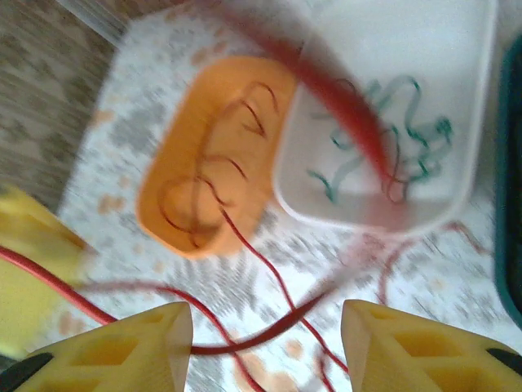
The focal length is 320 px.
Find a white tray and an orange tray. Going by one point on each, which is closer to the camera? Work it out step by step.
White tray: pixel (435, 42), depth: about 32.5 cm
Orange tray: pixel (214, 157), depth: about 44.4 cm
Compare the depths: 32.5 < 44.4
Answer: white tray
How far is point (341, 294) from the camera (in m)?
0.31
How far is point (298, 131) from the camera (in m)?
0.33
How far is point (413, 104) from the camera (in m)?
0.32
